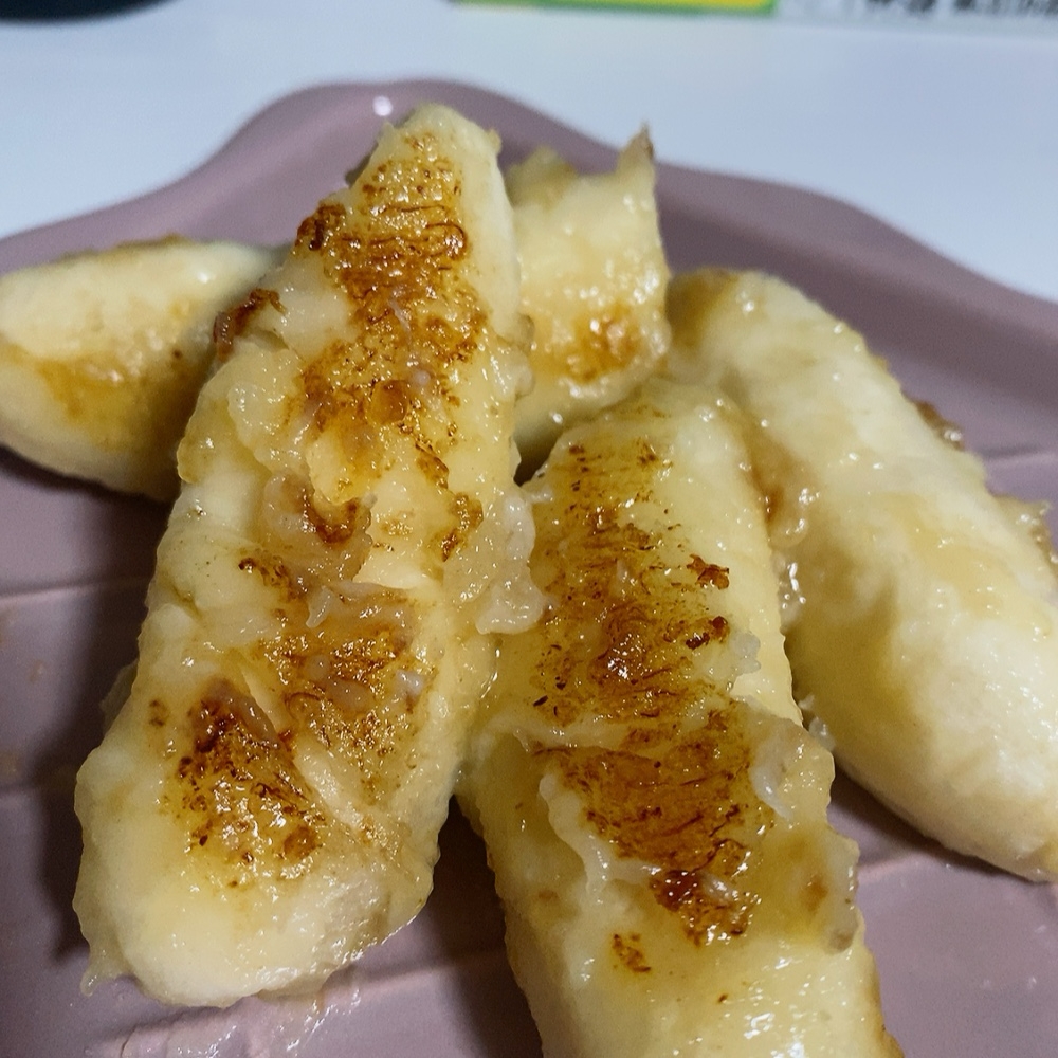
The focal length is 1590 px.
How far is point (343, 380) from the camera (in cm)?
16.2
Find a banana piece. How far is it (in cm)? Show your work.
Position in the image: (323, 596)
Opposite edges: (202, 1002), (456, 120)
Apparent size = √((456 - 202)² + (1002 - 120)²) = 918 px
Actual size ≈ 9.0 cm
Distance = focal length · actual size / apparent size = 1590 · 9.0 / 918 = 15.6 cm
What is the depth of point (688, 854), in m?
0.144
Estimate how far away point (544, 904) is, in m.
0.149
